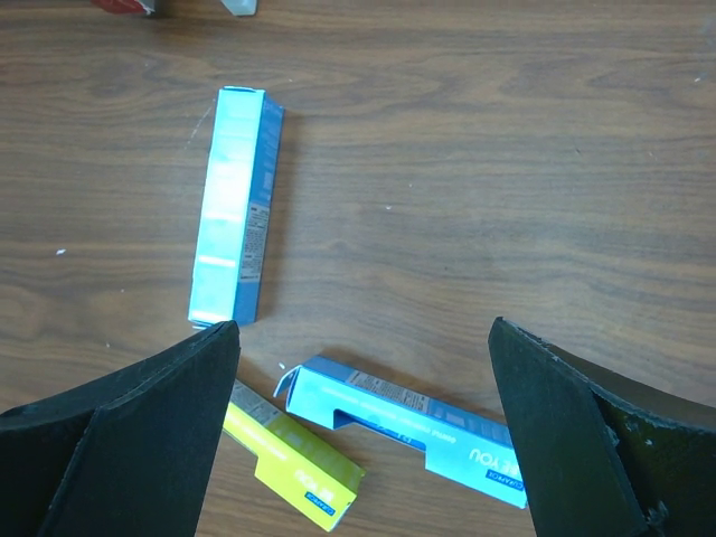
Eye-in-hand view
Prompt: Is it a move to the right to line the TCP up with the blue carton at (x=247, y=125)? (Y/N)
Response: N

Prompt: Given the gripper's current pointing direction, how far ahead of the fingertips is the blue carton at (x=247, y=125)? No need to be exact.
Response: approx. 18 cm

